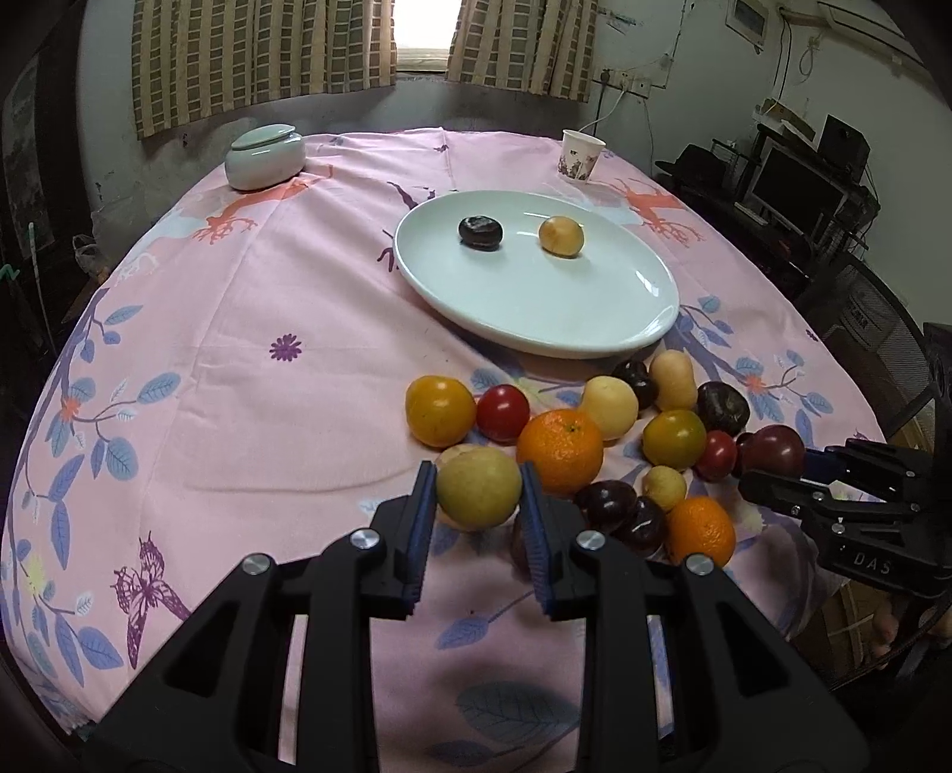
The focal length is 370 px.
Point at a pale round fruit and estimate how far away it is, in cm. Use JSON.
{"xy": [610, 401], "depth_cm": 19.8}
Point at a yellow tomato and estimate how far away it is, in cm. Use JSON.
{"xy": [441, 406], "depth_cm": 18.6}
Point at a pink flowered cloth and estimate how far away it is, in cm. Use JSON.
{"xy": [219, 411], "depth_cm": 19.6}
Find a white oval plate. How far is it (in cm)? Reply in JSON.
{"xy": [603, 301], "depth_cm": 30.4}
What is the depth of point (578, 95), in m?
0.884
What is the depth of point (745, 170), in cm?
108.7
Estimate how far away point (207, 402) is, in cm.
19.8
